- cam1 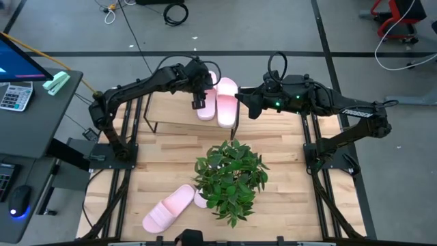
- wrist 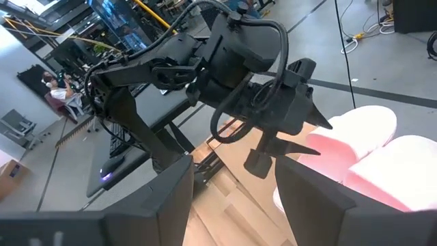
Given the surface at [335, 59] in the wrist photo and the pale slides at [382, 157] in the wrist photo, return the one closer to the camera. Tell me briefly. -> I'd say the pale slides at [382, 157] in the wrist photo.
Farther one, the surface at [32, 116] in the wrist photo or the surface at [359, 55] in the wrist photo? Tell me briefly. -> The surface at [32, 116] in the wrist photo is deeper.
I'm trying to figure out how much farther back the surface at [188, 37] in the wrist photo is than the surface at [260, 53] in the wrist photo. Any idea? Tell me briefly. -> Estimated 0.08 metres.
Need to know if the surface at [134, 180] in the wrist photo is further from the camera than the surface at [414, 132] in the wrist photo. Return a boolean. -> True
